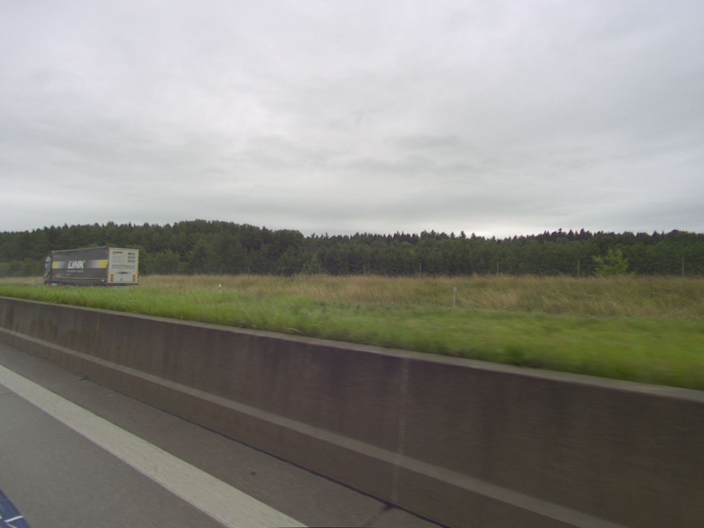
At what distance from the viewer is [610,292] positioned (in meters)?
23.7

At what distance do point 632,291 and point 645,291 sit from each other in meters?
0.54

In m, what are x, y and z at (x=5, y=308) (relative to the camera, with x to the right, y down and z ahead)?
(-7.22, 0.89, 8.74)

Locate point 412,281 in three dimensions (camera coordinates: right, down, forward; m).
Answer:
(4.49, 1.27, 33.18)

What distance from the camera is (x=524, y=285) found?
27797 mm

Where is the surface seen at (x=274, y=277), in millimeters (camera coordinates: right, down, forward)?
(-8017, 1390, 44589)

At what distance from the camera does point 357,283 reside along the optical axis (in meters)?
34.5

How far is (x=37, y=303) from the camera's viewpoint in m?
7.81

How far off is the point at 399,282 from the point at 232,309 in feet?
90.1

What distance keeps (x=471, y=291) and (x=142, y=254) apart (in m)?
25.6

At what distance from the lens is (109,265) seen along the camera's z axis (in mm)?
34151

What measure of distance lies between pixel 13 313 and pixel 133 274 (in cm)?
2813

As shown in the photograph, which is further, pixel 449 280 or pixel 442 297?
pixel 449 280

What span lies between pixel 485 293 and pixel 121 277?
26.9m

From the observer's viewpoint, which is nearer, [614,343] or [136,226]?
[614,343]

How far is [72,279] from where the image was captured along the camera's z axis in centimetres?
3894

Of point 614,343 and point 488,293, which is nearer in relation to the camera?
point 614,343

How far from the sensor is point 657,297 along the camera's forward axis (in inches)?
857

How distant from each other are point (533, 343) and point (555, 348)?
196 mm

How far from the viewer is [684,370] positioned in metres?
2.28

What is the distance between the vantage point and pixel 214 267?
2571 inches

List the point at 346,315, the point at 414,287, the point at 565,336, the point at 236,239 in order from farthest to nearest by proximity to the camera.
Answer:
the point at 236,239
the point at 414,287
the point at 346,315
the point at 565,336

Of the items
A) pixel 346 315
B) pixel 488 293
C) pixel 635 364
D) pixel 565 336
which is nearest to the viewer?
pixel 635 364
